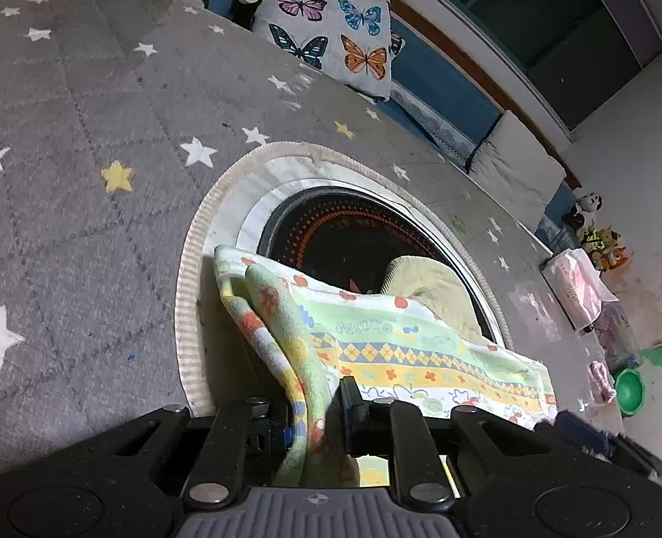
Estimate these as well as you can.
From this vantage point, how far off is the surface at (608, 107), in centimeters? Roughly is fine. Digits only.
218

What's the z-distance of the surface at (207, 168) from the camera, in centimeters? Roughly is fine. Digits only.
22

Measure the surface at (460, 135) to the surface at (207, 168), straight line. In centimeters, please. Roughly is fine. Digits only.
187

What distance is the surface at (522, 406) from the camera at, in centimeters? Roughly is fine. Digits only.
26

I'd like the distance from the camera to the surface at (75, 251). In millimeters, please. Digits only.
137

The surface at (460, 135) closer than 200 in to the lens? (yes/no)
Yes

